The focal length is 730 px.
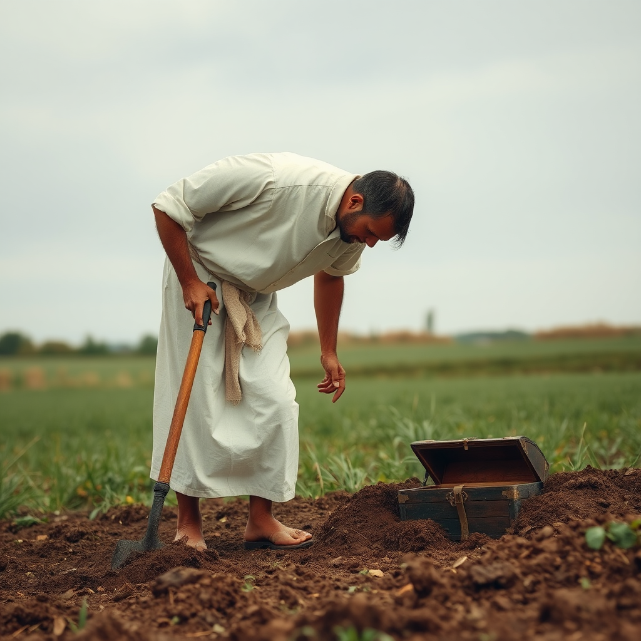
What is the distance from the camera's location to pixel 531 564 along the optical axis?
2008 mm

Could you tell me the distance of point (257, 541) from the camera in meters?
3.43

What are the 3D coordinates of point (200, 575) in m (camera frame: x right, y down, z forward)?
(-0.35, 0.74, 2.12)

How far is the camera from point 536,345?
2975 centimetres

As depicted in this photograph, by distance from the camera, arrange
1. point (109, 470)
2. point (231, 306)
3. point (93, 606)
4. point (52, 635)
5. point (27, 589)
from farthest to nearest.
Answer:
1. point (109, 470)
2. point (231, 306)
3. point (27, 589)
4. point (93, 606)
5. point (52, 635)

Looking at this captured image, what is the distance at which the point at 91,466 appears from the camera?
17.2 ft

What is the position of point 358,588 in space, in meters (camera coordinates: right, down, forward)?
(0.12, 0.82, 2.25)

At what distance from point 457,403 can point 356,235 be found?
6.34 m

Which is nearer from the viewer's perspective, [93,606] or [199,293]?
[93,606]

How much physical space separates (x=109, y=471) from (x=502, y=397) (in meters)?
6.18

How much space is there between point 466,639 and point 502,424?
4750 millimetres

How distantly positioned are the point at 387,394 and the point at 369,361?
50.7 feet

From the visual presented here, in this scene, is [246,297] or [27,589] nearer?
[27,589]

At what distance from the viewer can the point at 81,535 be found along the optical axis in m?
3.95

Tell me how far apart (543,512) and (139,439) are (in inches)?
245

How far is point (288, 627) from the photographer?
1.63 meters

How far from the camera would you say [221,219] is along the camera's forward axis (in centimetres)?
341

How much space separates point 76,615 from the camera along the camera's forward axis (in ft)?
7.15

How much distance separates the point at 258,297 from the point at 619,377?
1274 centimetres

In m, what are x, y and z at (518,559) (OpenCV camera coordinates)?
(0.56, 0.68, 2.09)

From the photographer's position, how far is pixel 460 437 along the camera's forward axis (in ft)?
15.0

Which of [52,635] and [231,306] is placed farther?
[231,306]

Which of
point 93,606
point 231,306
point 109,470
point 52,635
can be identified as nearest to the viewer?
point 52,635
